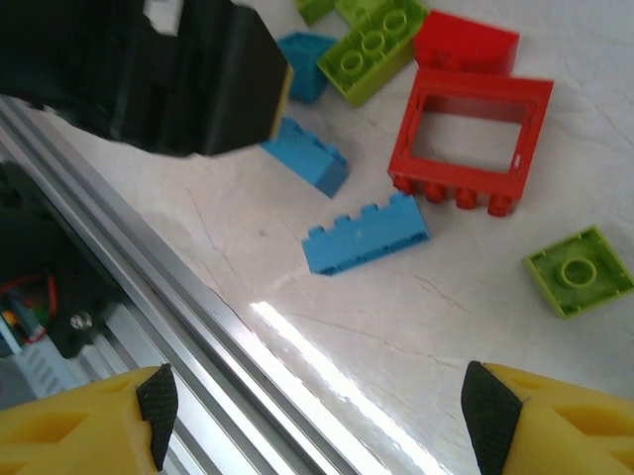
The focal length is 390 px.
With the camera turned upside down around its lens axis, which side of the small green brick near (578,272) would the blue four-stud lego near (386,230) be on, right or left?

right

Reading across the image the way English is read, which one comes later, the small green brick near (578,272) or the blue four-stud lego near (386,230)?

the small green brick

